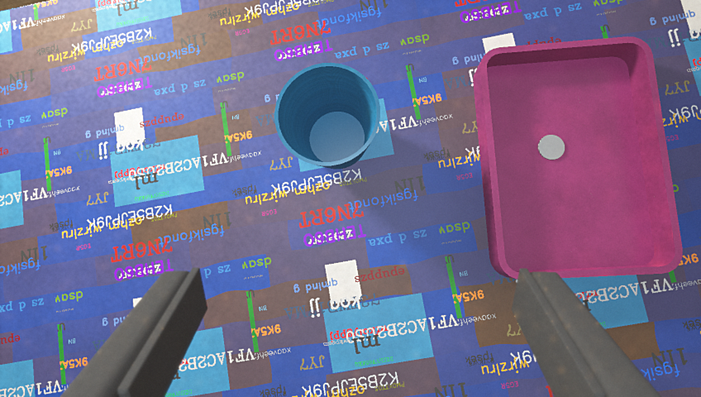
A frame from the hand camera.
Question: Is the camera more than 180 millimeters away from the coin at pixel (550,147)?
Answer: yes

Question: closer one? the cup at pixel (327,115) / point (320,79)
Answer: point (320,79)

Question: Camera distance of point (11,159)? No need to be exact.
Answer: 44 centimeters

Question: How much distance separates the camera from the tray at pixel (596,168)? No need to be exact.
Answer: 39 centimeters

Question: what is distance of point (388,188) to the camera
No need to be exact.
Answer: 40 centimeters

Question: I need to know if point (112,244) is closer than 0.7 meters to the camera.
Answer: yes

